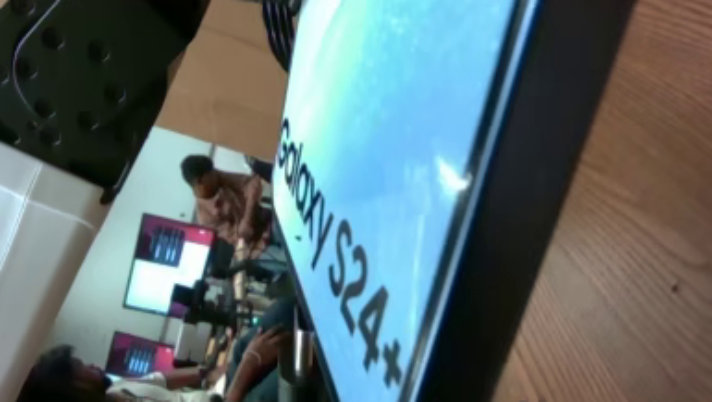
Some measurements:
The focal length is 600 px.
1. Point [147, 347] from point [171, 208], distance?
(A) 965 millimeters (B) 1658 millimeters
A
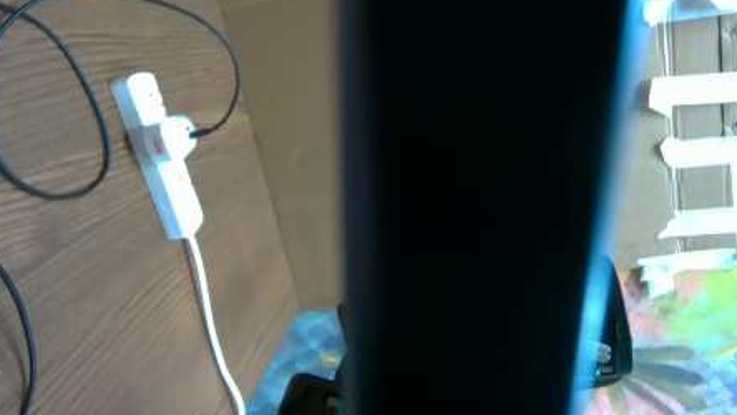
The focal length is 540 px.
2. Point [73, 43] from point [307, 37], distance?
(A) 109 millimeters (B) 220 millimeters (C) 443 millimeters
C
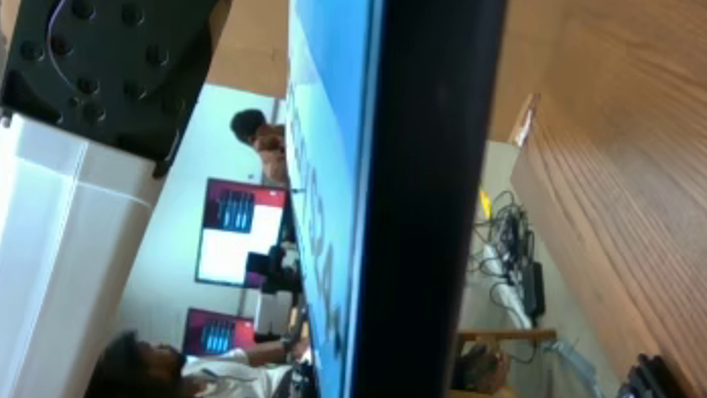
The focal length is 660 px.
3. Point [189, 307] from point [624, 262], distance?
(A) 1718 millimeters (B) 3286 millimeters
B
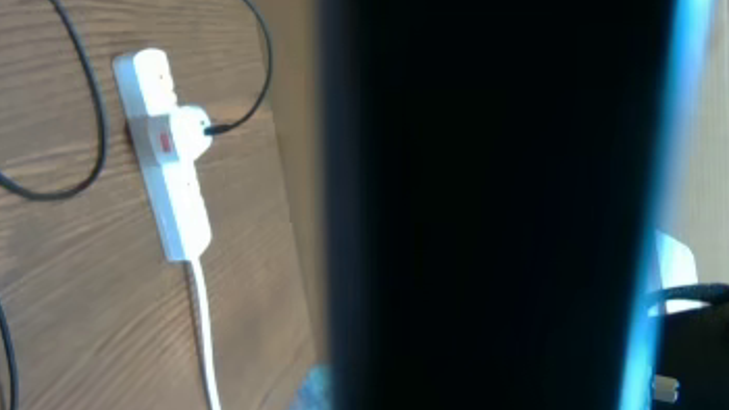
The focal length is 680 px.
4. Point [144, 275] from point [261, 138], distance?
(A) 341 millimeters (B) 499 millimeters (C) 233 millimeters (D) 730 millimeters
A
